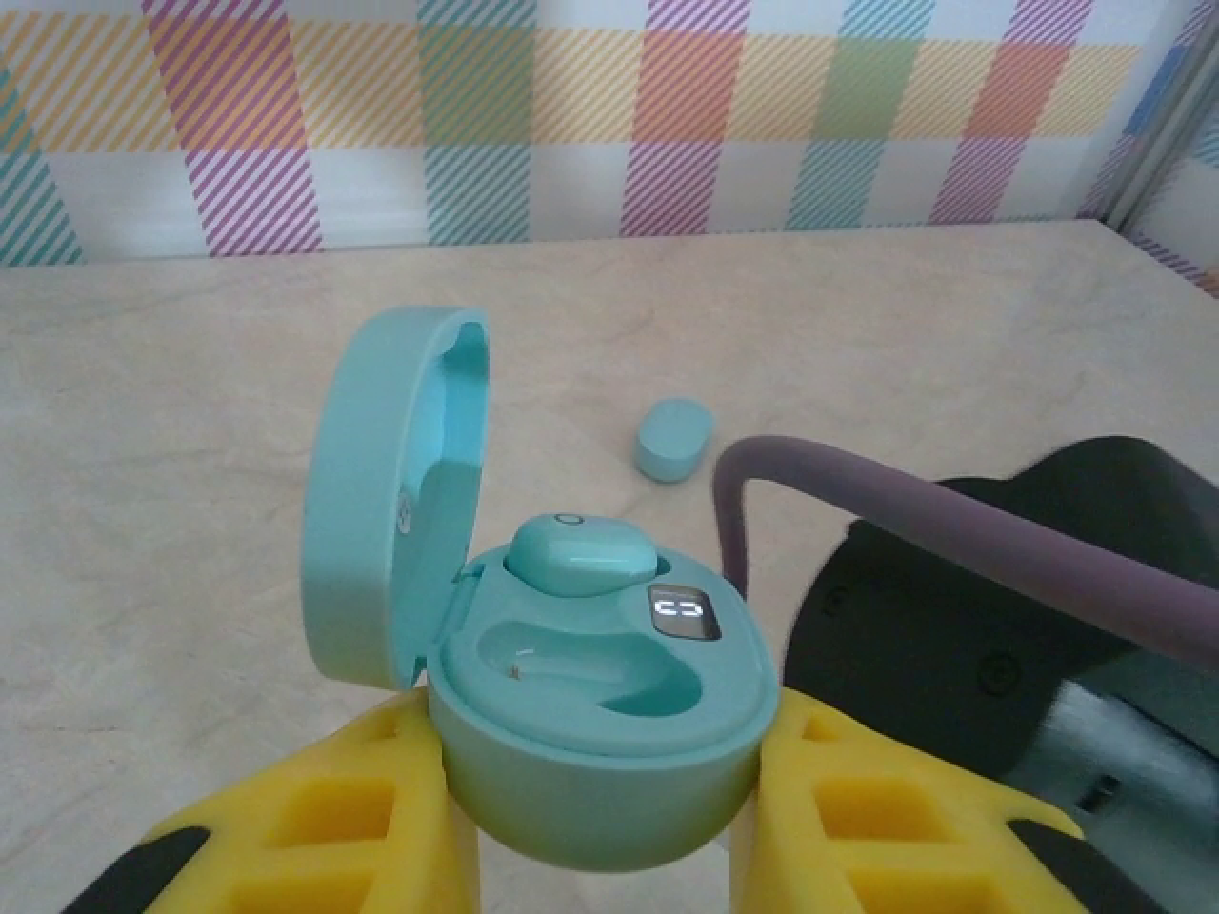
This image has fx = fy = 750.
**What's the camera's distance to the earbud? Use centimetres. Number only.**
9.9

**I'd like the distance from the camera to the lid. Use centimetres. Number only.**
6.3

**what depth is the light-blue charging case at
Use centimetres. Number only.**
8.6

